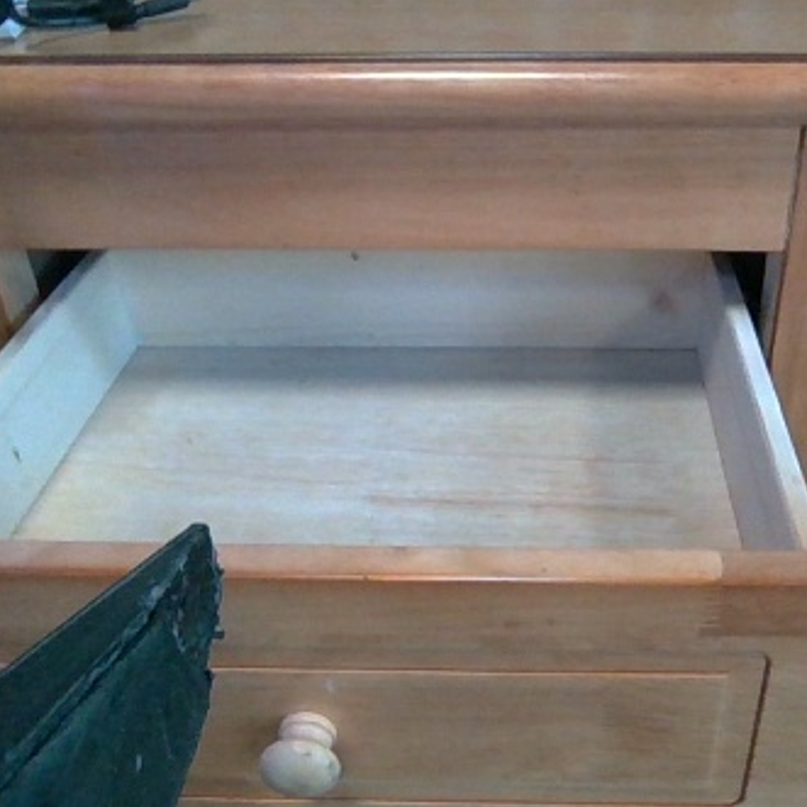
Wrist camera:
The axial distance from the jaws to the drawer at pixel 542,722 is 0.13 m.
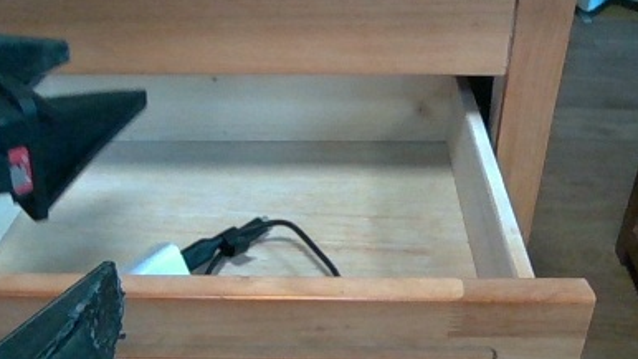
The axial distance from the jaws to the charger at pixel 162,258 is 0.20 m.
